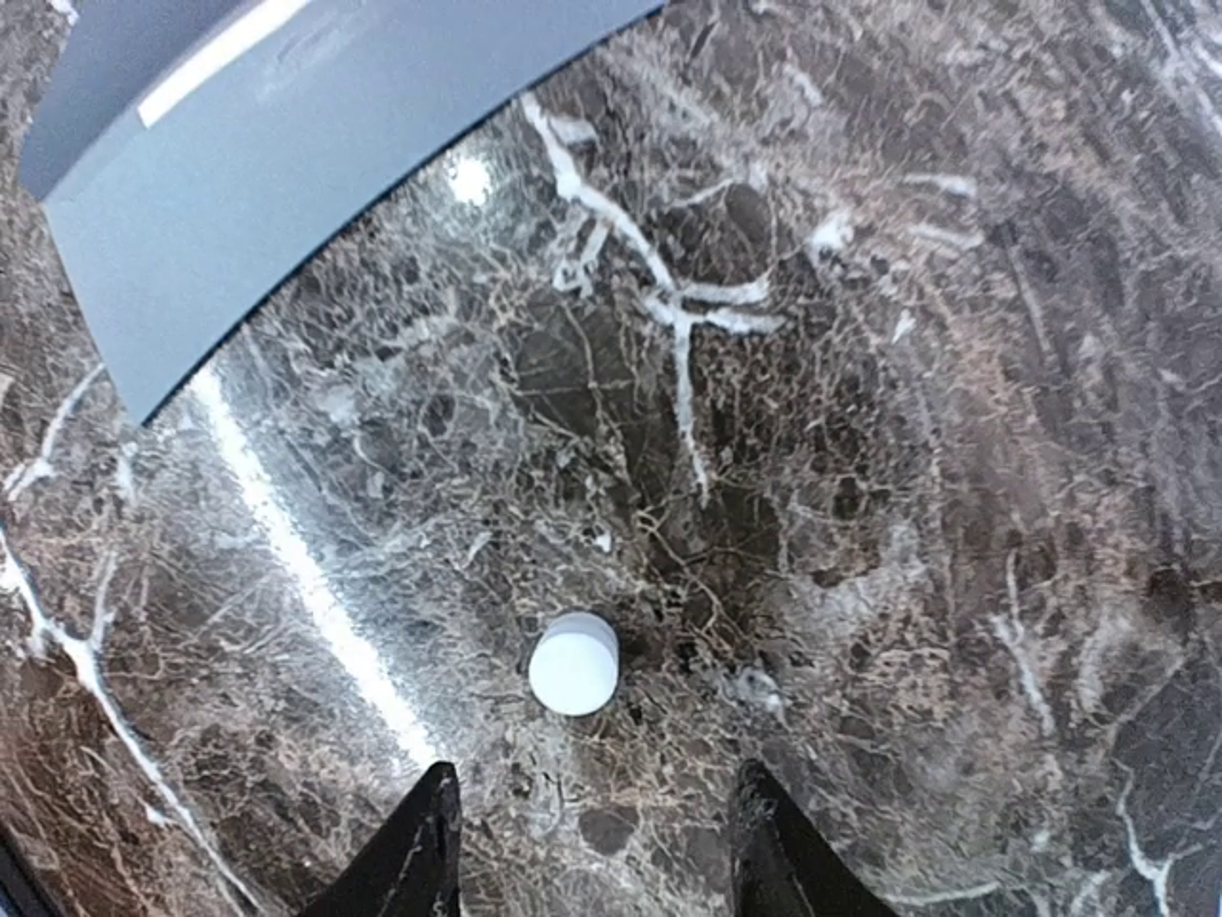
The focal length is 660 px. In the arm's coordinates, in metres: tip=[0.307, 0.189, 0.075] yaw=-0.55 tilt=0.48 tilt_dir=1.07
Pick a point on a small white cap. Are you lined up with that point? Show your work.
Small white cap: at (575, 663)
Going straight down, the gripper lands at: (601, 700)
Offset right in the picture ≈ -0.007 m
Offset up in the picture ≈ 0.009 m
Picture right, in the arm's axes = (cos(yaw), sin(yaw)) = (cos(-0.55), sin(-0.55)) = (0.853, -0.523)
Picture up, in the arm's axes = (-sin(yaw), cos(yaw)) = (0.523, 0.853)
Move = offset right × picture right + offset up × picture up = -0.007 × (0.853, -0.523) + 0.009 × (0.523, 0.853) = (-0.001, 0.011) m
Target = tip + move = (0.307, 0.189) + (-0.001, 0.011) = (0.306, 0.200) m
Distance to move = √((-0.001)² + 0.011²) = 0.011 m
Lined up (within 0.02 m)? 0.011 < 0.02, so yes
